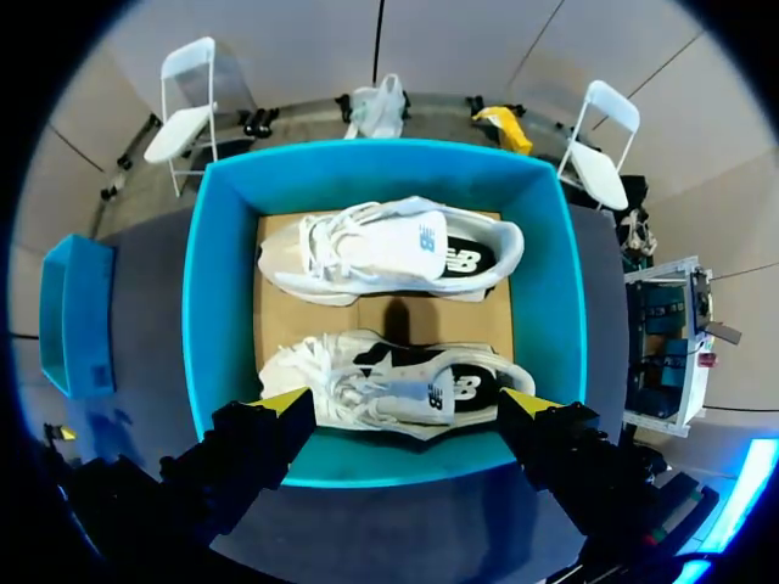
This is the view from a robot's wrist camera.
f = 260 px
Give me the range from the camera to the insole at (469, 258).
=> about 29.8 cm
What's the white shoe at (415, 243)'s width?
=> about 8.3 cm
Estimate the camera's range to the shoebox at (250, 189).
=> about 23.7 cm
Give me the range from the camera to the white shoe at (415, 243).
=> about 22.6 cm
